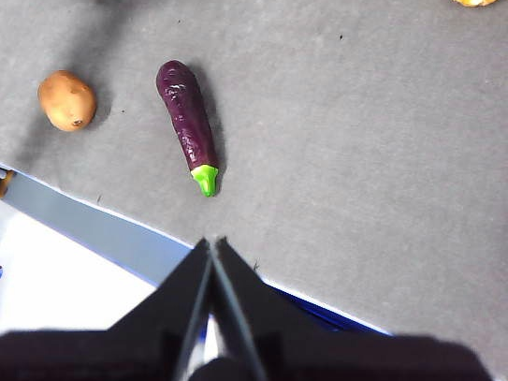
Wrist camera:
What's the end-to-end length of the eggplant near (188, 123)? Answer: It's about 151 mm long.
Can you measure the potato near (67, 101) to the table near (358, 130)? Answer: About 339 mm.
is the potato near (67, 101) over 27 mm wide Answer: Yes.
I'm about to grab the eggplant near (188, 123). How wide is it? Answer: Just about 38 mm.
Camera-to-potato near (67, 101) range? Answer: The camera is 515 mm from the potato near (67, 101).
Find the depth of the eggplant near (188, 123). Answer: That's 447 mm.
